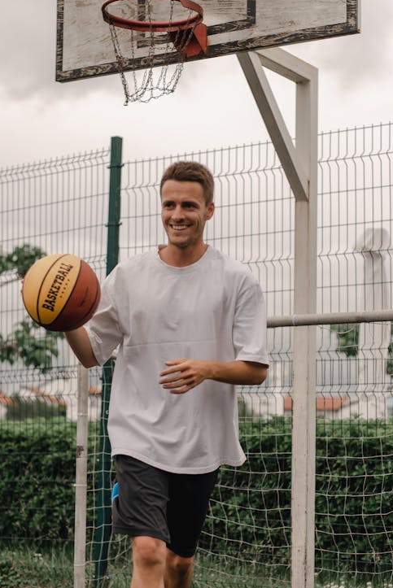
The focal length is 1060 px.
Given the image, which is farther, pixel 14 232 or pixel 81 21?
pixel 14 232

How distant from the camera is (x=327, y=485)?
7.39 meters

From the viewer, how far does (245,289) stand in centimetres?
421

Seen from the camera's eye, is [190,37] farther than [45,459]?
No

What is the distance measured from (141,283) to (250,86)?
249 cm

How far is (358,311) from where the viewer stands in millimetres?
6052

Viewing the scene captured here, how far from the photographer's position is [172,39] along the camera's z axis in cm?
649

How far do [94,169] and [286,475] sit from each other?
258cm

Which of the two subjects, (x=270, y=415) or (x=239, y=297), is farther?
(x=270, y=415)

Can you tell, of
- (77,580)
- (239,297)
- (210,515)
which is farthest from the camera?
(210,515)

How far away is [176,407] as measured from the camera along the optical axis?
4.10m

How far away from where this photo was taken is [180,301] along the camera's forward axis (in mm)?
4171

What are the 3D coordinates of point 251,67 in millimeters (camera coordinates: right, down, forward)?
(327, -1336, 6311)

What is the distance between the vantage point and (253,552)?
7313mm

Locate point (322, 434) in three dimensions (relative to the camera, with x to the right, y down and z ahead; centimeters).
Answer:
(88, 98, 740)

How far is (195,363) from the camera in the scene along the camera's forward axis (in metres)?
3.86

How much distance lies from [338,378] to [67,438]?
2.72 metres

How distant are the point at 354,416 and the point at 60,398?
7.15ft

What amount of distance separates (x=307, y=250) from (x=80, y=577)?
2.41 meters

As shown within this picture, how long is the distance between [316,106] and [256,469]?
8.36ft

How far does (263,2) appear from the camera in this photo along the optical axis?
20.5 feet

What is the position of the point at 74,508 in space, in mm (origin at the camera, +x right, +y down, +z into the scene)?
(-915, 1610, 7935)

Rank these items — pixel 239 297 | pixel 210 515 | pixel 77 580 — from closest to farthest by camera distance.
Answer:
pixel 239 297, pixel 77 580, pixel 210 515
